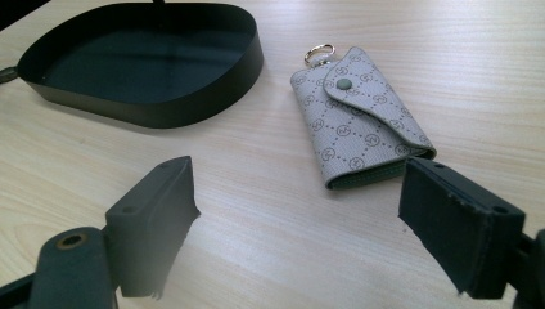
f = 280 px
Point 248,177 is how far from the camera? 19.2 cm
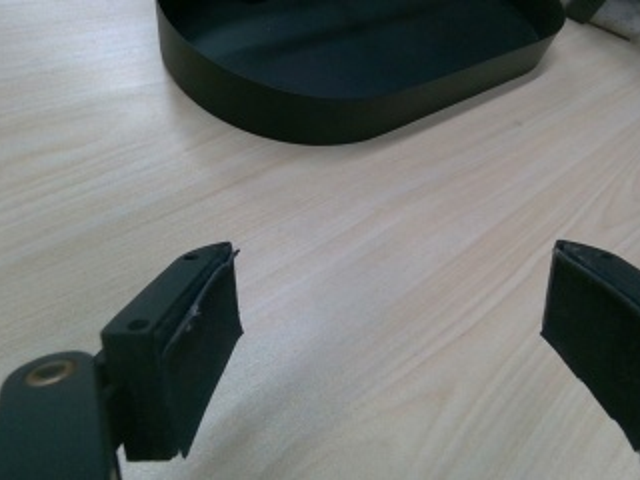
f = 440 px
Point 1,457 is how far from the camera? 5.1 cm
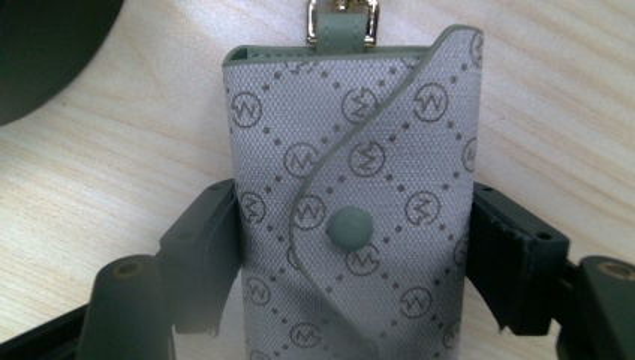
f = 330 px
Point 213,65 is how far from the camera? 9.4 cm
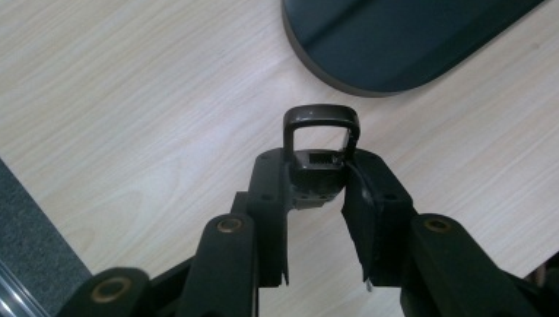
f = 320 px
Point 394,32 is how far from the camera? 25.4 cm
